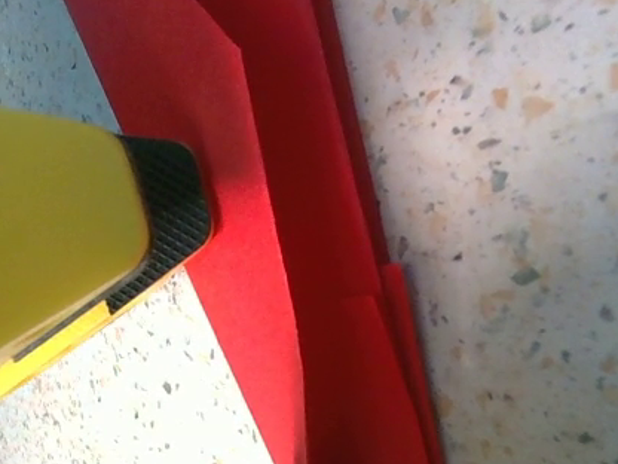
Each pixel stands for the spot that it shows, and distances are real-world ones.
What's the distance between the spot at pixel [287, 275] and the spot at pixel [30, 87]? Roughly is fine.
145 millimetres
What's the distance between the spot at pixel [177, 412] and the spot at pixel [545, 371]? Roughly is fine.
95 millimetres
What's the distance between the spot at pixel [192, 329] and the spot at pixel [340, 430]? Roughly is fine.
55 millimetres
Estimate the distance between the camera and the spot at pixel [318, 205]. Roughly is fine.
83 millimetres
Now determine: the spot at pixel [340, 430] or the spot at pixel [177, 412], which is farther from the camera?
The spot at pixel [177, 412]
